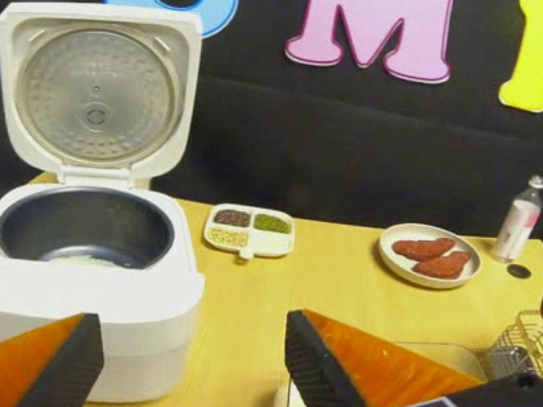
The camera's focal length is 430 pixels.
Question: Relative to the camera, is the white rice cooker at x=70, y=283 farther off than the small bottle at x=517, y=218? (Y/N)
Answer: N.

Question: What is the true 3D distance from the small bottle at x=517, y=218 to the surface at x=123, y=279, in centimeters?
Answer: I get 76.2 centimeters.

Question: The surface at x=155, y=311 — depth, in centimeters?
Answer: Roughly 31.4 centimeters from the viewpoint.

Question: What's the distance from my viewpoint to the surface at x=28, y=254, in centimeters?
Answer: 47.4 centimeters, roughly.

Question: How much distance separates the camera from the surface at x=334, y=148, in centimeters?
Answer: Roughly 89.3 centimeters.

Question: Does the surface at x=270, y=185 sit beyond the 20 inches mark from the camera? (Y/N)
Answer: Y.

